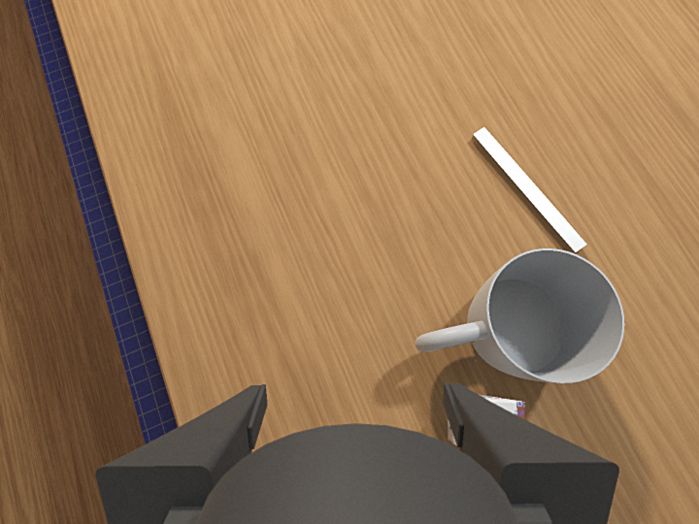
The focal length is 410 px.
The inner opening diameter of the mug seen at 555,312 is 7 cm.
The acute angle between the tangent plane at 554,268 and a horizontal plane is 87 deg.
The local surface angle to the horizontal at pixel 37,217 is 90 deg.
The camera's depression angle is 75 deg.
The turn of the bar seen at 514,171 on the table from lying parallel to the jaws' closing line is 57 deg.
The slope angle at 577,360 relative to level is 86 deg.
